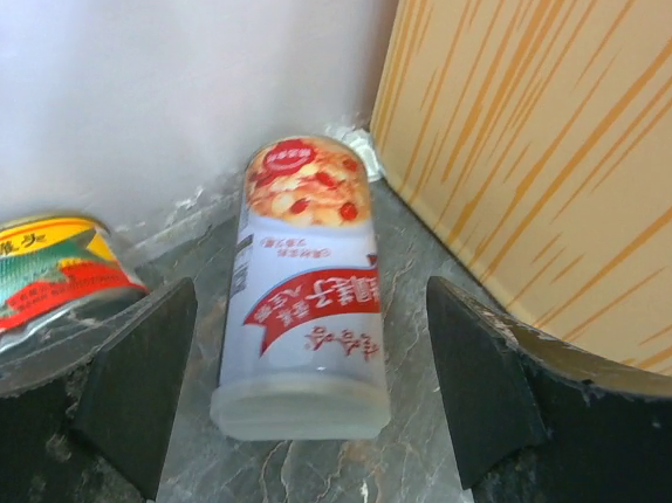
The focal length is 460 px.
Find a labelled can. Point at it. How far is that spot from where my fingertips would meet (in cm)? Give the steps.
Where the fingertips would meet: at (309, 287), depth ≈ 14.9 cm
Labelled can: at (302, 357), depth ≈ 14.7 cm
Forward = object depth - fingertip depth = 14.7 - 14.9 = -0.2 cm
Right of the fingertips ≈ -0.2 cm
Down from the fingertips ≈ 2.2 cm
Straight-line distance = √(forward² + right² + down²) = √((-0.2)² + (-0.2)² + 2.2²) = 2.2 cm
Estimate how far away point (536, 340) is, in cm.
9.3
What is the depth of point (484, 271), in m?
0.241
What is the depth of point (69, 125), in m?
0.162
